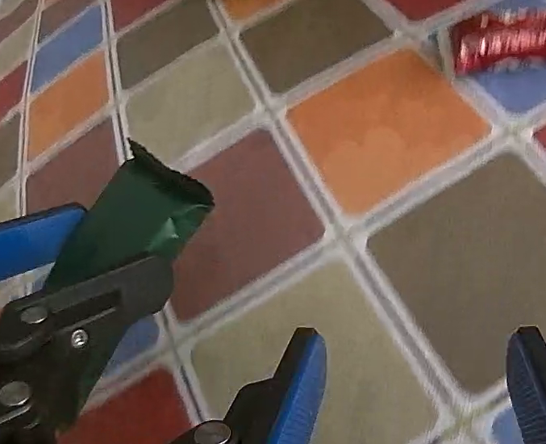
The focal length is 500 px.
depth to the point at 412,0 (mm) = 230
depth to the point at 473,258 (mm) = 154
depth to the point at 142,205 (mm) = 152
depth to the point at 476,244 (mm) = 155
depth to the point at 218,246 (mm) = 195
